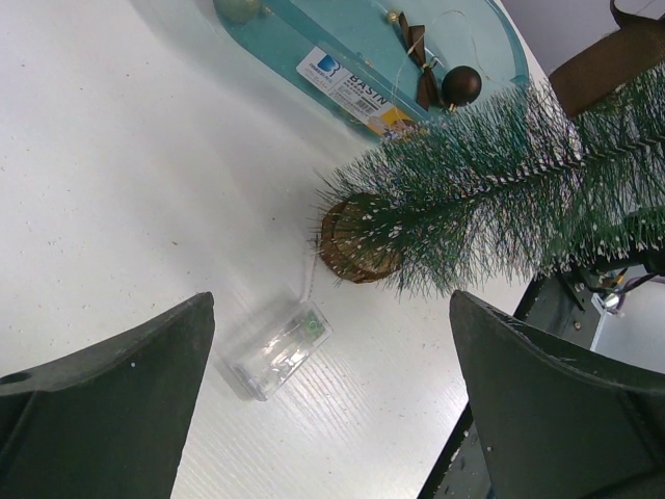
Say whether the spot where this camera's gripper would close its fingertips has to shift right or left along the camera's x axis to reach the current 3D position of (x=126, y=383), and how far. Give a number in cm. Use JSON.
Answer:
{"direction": "left", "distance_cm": 4.3}

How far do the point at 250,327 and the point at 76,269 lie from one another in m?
0.119

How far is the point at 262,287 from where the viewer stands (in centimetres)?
31.3

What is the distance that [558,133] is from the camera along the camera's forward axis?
0.746 feet

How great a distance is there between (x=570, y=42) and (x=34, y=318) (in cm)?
88.1

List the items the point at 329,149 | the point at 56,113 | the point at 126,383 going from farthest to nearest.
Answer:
the point at 329,149 > the point at 56,113 > the point at 126,383

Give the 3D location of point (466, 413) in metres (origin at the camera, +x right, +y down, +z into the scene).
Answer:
(0.128, 0.158, 0.397)

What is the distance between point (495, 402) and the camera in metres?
0.108

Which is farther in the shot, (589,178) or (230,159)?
(230,159)

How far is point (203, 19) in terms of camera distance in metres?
0.348

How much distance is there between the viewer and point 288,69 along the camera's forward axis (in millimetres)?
361

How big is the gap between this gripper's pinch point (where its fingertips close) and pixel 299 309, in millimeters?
169

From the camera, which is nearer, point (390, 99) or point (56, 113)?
point (56, 113)

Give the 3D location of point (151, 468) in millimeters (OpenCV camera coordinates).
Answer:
(-45, 53, 98)

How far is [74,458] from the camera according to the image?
0.230 ft

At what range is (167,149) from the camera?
0.300m

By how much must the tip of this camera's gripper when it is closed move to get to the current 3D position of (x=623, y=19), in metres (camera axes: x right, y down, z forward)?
(0.110, -0.106, 0.002)

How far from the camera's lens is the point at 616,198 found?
0.735 feet

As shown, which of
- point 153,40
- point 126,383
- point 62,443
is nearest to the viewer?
point 62,443

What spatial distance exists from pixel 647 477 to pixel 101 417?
9.4cm

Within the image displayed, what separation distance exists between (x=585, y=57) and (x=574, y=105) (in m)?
0.017

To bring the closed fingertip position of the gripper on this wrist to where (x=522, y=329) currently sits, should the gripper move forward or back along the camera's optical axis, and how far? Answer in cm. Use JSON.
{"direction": "back", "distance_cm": 4.5}

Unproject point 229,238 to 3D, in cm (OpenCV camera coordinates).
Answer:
(-8.1, -1.1, 30.8)

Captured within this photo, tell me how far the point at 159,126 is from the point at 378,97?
0.584ft

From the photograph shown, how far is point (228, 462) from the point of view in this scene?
0.266 m

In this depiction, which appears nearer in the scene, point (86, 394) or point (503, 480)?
point (86, 394)

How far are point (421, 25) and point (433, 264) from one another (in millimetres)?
378
